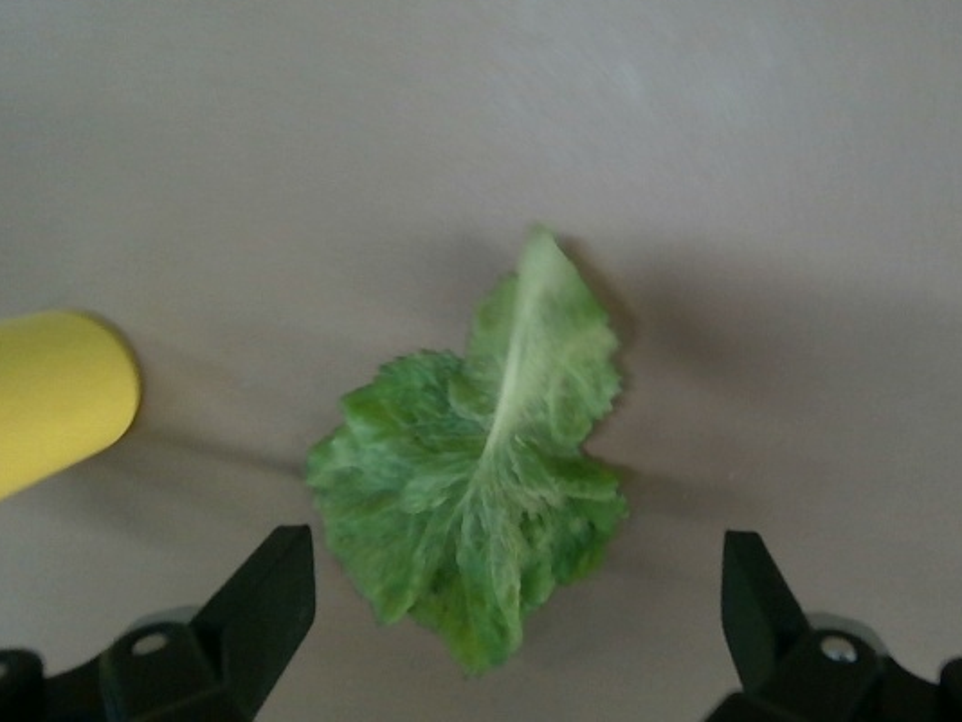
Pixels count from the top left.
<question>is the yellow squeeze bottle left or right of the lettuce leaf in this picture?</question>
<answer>left</answer>
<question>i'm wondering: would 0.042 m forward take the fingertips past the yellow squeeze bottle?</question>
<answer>no</answer>
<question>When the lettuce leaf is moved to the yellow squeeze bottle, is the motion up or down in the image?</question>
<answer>up</answer>
